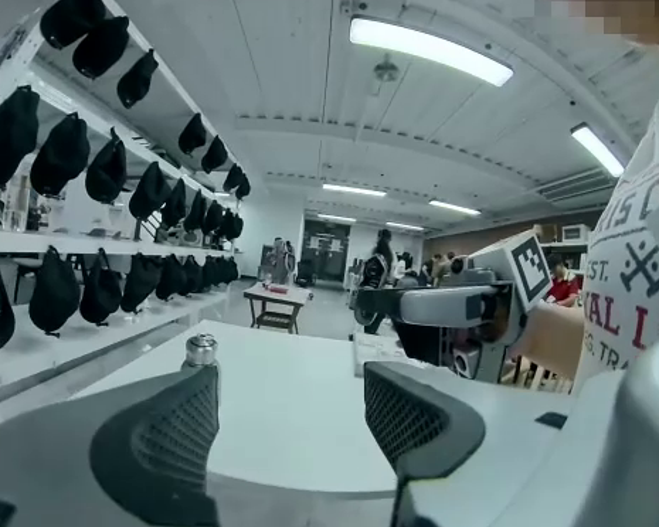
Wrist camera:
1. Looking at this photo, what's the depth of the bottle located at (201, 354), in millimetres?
289 millimetres
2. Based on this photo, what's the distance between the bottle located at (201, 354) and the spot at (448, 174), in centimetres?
430.0 centimetres
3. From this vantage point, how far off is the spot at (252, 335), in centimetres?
72.1 centimetres
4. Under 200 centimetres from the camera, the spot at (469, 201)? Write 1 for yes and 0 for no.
0
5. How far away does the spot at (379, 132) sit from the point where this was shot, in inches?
103.1 inches
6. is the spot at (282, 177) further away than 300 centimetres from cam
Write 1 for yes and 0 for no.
1
